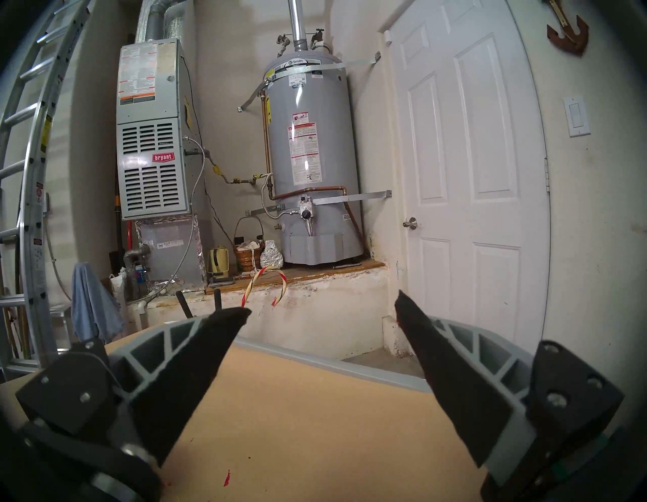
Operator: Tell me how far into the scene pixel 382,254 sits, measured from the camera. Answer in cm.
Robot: 167.4 cm.
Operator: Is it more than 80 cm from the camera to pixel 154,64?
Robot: Yep.
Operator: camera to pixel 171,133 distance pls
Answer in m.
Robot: 1.194 m.
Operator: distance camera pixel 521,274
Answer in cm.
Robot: 78.8 cm.
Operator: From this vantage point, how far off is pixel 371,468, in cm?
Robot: 17.1 cm.
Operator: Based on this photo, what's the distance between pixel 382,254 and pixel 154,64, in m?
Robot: 1.793 m.
